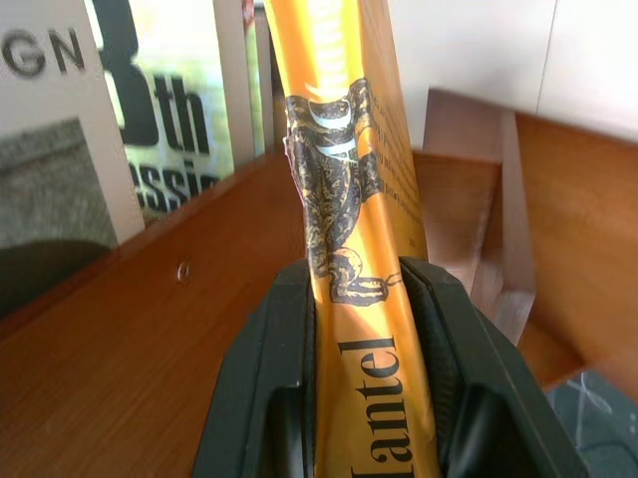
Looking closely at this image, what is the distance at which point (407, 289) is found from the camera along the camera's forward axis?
8.2cm

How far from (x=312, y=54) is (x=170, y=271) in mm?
119

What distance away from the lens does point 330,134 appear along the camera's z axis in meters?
0.074

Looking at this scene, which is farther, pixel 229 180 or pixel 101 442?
pixel 229 180

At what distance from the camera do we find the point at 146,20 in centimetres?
18.7

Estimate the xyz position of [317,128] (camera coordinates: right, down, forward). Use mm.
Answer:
(0, -21, 74)

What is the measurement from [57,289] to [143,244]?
3.3 centimetres

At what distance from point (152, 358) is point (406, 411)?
0.413 feet

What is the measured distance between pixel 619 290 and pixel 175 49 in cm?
31.3

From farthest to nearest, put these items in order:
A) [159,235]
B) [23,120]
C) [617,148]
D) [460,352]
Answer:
[617,148] → [159,235] → [23,120] → [460,352]

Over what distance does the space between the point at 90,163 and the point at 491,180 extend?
19.4 cm

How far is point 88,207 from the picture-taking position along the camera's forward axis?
0.136m

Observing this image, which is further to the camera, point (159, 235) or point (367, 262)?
point (159, 235)

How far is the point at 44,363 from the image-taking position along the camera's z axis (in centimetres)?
11.8

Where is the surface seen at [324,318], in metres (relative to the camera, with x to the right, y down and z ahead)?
(0.001, 0.014, 0.071)

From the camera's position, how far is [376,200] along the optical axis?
72 mm

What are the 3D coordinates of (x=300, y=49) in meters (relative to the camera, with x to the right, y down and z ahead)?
(-0.003, -0.037, 0.075)

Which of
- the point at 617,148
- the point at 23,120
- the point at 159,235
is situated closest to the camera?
the point at 23,120

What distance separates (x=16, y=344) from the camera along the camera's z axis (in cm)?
11.0

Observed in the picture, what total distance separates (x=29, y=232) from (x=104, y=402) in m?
0.066

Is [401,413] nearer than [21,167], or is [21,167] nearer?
[401,413]

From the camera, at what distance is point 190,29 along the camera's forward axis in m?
0.182

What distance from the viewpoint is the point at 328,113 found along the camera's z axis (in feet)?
0.243
